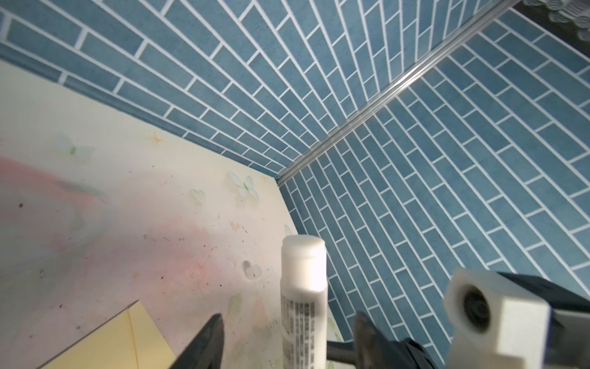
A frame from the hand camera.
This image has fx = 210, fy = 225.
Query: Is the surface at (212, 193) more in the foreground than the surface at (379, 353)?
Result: no
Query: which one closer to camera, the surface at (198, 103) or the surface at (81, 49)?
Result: surface at (81, 49)
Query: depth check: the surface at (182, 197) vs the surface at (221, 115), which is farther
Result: surface at (221, 115)
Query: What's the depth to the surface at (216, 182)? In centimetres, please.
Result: 51
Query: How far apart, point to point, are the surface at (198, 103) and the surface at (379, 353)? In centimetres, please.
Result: 53
